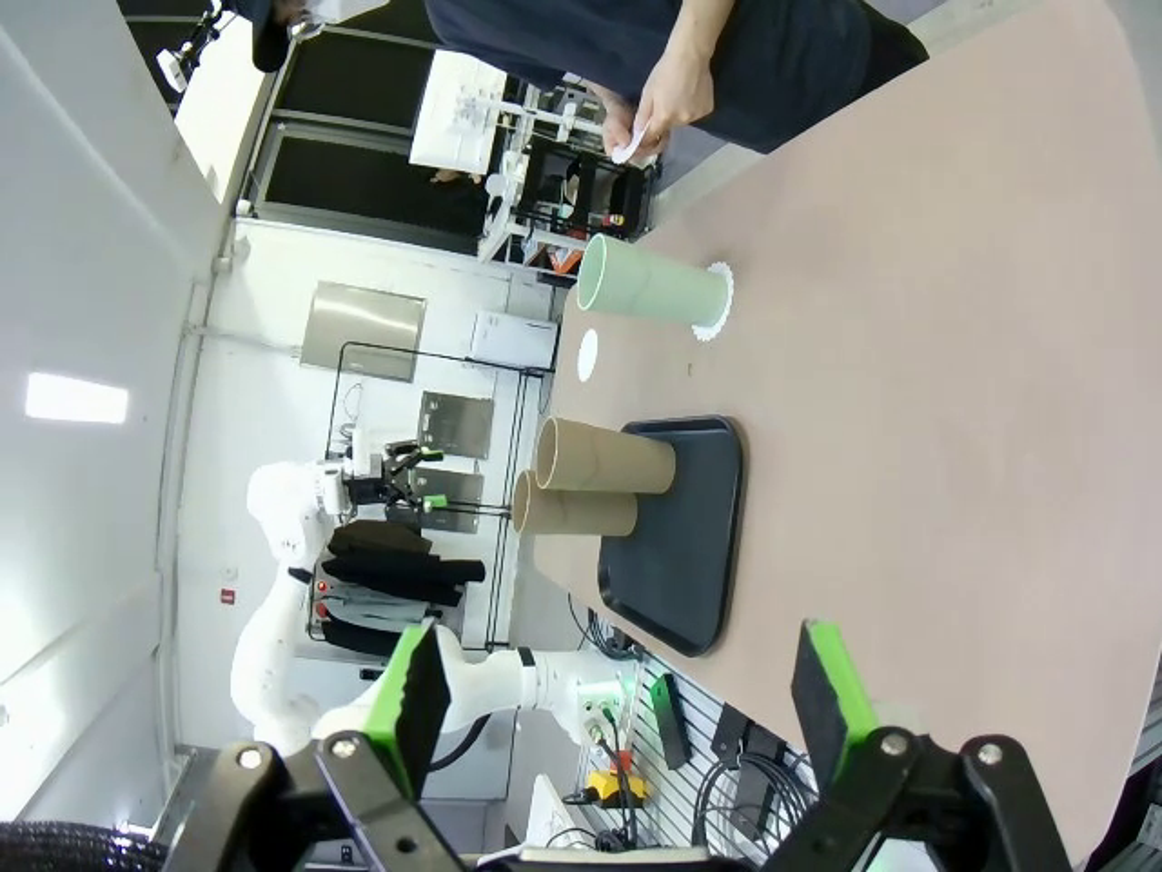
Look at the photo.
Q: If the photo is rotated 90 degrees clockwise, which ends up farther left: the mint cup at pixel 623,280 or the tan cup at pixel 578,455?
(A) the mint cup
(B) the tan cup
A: (B) the tan cup
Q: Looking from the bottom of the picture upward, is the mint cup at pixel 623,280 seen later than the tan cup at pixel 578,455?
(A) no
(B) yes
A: (B) yes
